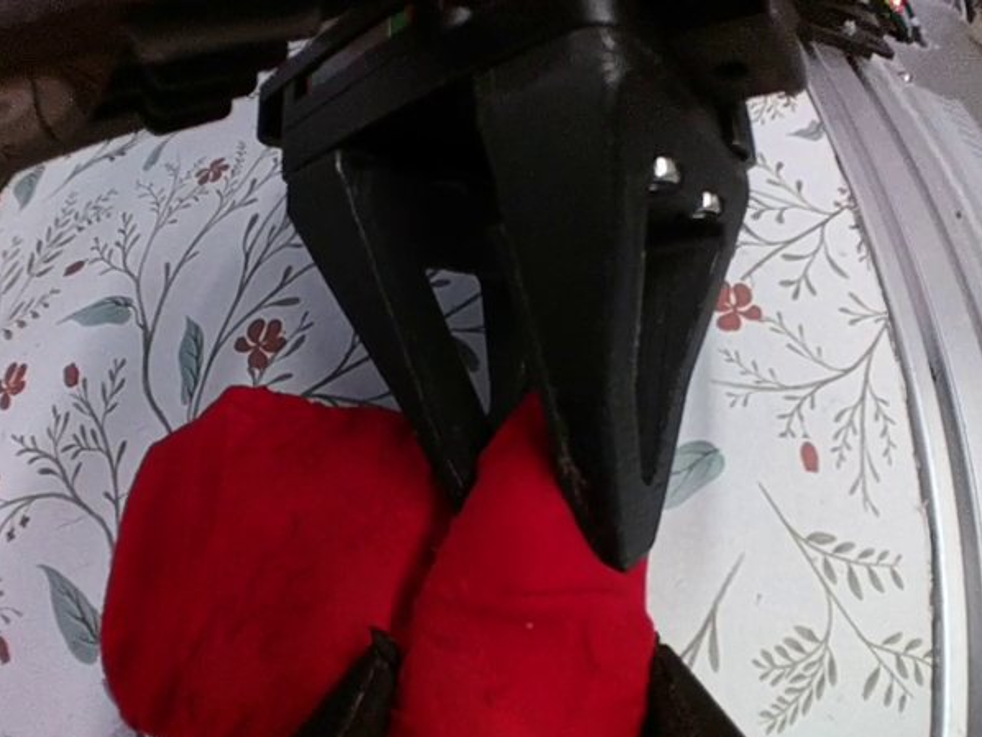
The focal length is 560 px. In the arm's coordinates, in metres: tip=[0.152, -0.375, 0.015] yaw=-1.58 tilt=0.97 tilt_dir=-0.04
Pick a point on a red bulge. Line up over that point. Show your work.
Red bulge: pixel (523, 608)
Going straight down, the gripper lands at: (519, 669)
Gap right in the picture ≈ -0.001 m
Gap up in the picture ≈ 0.008 m
Picture right, in the arm's axes = (cos(yaw), sin(yaw)) = (cos(-1.58), sin(-1.58)) = (-0.009, -1.000)
Picture up, in the arm's axes = (-sin(yaw), cos(yaw)) = (1.000, -0.009)
Move = gap right × picture right + gap up × picture up = -0.001 × (-0.009, -1.000) + 0.008 × (1.000, -0.009) = (0.008, 0.001) m
New position = tip + move = (0.152, -0.375) + (0.008, 0.001) = (0.160, -0.374) m
Distance to move = √(0.008² + 0.001²) = 0.008 m
Lined up to begin with (within 0.02 m)? 0.008 < 0.02, so yes
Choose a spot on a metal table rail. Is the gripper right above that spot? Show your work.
Metal table rail: pixel (966, 493)
Going straight down, the gripper lands at: (519, 669)
Gap right in the picture ≈ 0.130 m
Gap up in the picture ≈ 0.034 m
Picture right, in the arm's axes = (cos(yaw), sin(yaw)) = (cos(-1.58), sin(-1.58)) = (-0.009, -1.000)
Picture up, in the arm's axes = (-sin(yaw), cos(yaw)) = (1.000, -0.009)
Move = gap right × picture right + gap up × picture up = 0.130 × (-0.009, -1.000) + 0.034 × (1.000, -0.009) = (0.033, -0.130) m
New position = tip + move = (0.152, -0.375) + (0.033, -0.130) = (0.185, -0.505) m
Distance to move = √(0.033² + (-0.130)²) = 0.134 m
Lined up (within 0.02 m)? 0.134 ≥ 0.02, so no
